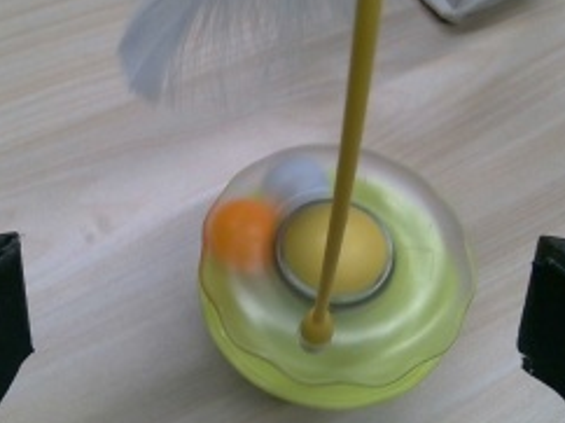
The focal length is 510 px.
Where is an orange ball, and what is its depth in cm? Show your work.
Pixel: (241, 223)
Opposite edges: (206, 236), (274, 236)
Span in pixels = 274 - 206 = 68 px
Real span: about 2.1 cm
Distance = focal length * real span / span in pixels = 510 * 2.1 / 68 = 15.8 cm
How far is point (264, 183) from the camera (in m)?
0.172
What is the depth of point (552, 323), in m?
0.081
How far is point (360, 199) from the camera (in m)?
0.162
